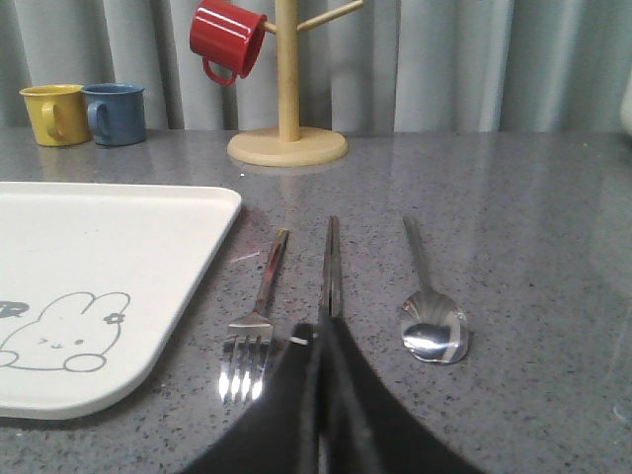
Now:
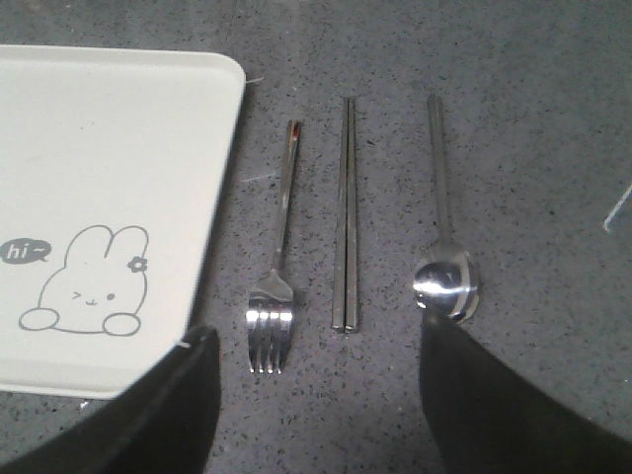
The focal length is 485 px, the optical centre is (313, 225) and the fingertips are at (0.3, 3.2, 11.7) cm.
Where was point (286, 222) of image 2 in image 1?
[271, 289]
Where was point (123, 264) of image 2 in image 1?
[100, 318]
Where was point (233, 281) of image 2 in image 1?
[211, 333]
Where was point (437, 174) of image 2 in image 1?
[416, 257]
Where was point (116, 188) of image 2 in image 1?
[106, 268]
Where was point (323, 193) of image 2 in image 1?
[308, 272]
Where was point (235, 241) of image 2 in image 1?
[218, 304]
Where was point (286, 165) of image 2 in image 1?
[273, 253]
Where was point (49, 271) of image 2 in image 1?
[21, 323]
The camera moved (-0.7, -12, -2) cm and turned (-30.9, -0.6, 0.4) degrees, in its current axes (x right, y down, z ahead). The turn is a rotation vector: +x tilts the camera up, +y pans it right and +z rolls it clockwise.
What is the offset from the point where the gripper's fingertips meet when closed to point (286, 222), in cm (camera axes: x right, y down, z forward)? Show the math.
Match in image 1: (271, 289)
Lens distortion: small
Without the rotation = (271, 289) rotated by (30.9, 0.6, -0.4) degrees = (273, 16)
Disparity in y = 16 - 222 = -206 px
Pixels from centre = 16 - 225 = -209 px
Depth = (focal length * move down - pixels from centre * move ahead) / disparity = (485 * (-12) - (-209) * (-2)) / (-206) = (-5820 - 418) / (-206) = -6238 / (-206) = 30.3 cm
Right of the camera = (x - centre x) * depth / focal length = (286 - 313) * 30.3 / 485 = -1.7 cm
Down from the camera = (y - centre y) * depth / focal length = (222 - 225) * 30.3 / 485 = -0.2 cm
Offset = (right, down, depth) - fingertips = (-1.7, -0.2, 30.3) - (0.3, 3.2, 11.7) = (-2.0, -3.4, 18.6) cm
Is that point where the fingertips would close? no
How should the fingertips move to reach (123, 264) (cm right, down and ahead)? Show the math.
Match in image 1: (100, 318)
Lens distortion: small
Without the rotation = (100, 318) rotated by (30.9, 0.6, -0.4) degrees = (97, 50)
Disparity in y = 50 - 264 = -214 px
Pixels from centre = 50 - 225 = -175 px
Depth = (focal length * move down - pixels from centre * move ahead) / disparity = (485 * (-12) - (-175) * (-2)) / (-214) = (-5820 - 350) / (-214) = -6170 / (-214) = 28.8 cm
Right of the camera: about -11.1 cm
Down from the camera: about 2.3 cm
Offset = (right, down, depth) - fingertips = (-11.1, 2.3, 28.8) - (0.3, 3.2, 11.7) = (-11.4, -0.9, 17.1) cm
Is that point where the fingertips would close? no
